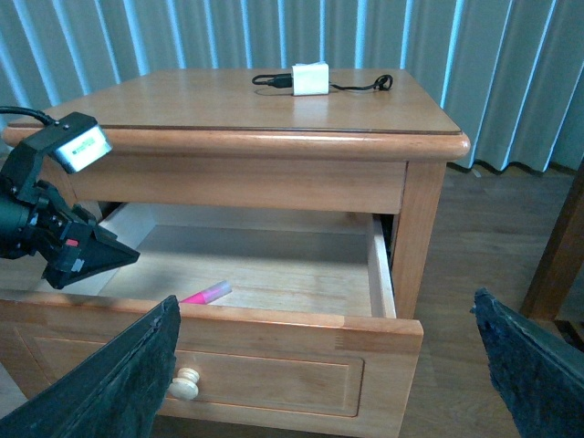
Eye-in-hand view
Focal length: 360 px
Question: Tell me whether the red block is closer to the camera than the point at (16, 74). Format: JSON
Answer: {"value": null}

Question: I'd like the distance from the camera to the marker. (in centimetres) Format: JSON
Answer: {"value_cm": 42.5}

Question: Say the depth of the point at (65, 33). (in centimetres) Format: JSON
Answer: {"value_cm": 138.5}

